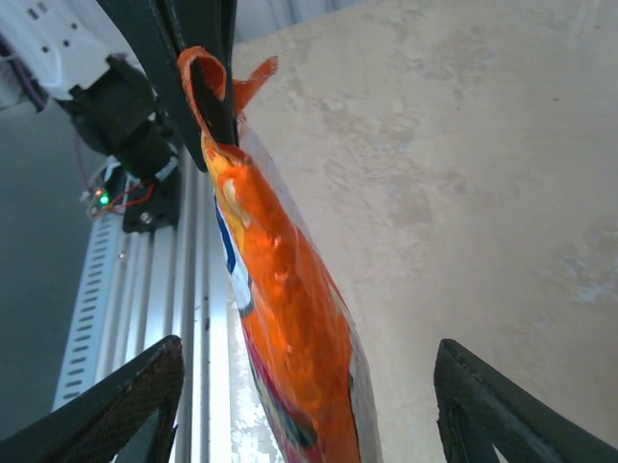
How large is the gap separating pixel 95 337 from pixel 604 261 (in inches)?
18.63

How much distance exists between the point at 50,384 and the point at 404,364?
1.117 ft

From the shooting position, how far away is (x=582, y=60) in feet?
1.404

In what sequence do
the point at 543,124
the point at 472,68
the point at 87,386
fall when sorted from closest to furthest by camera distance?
the point at 87,386 → the point at 543,124 → the point at 472,68

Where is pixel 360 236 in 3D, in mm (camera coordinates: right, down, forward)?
(53, 8, 374)

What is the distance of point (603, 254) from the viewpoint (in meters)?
0.309

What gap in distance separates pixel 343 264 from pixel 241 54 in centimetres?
43.0

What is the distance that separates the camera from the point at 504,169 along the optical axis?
375 millimetres

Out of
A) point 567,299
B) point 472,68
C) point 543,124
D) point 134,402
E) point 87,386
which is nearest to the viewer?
point 134,402

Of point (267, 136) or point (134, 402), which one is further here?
point (267, 136)

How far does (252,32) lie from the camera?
685 millimetres

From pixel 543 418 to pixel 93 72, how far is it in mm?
437

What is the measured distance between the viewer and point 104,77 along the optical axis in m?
0.383

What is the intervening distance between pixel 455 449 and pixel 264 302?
0.181 ft

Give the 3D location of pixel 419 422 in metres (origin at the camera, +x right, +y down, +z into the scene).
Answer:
(0.083, 0.142, 0.276)

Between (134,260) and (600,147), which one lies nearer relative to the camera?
(600,147)

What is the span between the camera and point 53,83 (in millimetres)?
353

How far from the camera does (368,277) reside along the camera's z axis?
34.9 cm

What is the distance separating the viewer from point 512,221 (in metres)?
0.343

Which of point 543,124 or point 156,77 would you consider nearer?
point 156,77

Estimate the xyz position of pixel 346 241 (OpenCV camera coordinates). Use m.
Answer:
(0.039, 0.012, 0.375)

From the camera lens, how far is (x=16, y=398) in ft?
1.222

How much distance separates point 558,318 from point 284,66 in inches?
18.73
